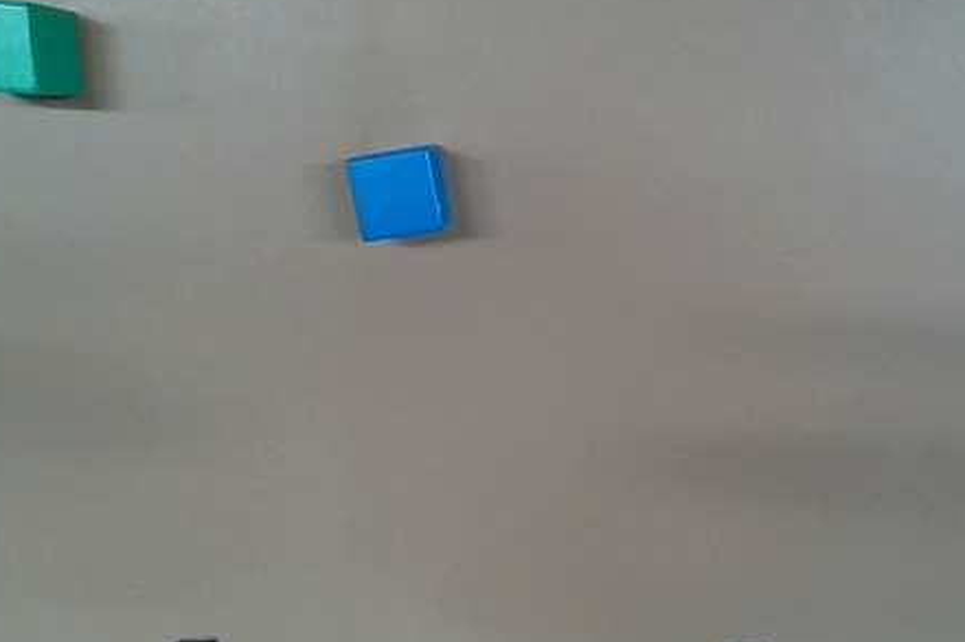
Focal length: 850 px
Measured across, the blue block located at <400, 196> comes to 56 millimeters.
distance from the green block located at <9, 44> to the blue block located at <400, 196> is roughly 228 millimeters
